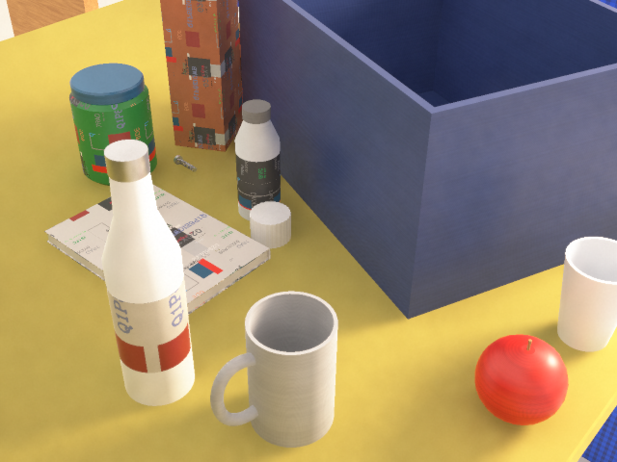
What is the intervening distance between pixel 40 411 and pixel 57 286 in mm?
162

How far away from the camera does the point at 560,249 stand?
802 mm

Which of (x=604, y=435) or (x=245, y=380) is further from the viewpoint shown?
(x=604, y=435)

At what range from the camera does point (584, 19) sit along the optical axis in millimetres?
838

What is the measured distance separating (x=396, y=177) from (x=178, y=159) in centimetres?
36.1

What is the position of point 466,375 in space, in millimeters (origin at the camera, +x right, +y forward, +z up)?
(139, 691, -128)

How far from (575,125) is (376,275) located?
0.772ft

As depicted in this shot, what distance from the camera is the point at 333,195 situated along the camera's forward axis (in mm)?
830

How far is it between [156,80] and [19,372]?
58.6 cm

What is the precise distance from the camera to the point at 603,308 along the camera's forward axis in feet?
2.218

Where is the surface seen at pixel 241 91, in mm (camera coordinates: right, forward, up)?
(-88, 1027, 182)

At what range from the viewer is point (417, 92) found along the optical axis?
112.4 cm

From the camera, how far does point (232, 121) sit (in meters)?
1.007

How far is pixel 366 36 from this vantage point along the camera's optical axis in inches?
40.57

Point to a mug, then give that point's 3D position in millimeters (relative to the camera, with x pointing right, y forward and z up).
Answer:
(281, 377), at (-20, 580, -109)

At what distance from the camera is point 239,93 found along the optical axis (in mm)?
1019

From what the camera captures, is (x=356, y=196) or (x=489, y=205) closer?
(x=489, y=205)

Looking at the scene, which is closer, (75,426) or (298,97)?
(75,426)
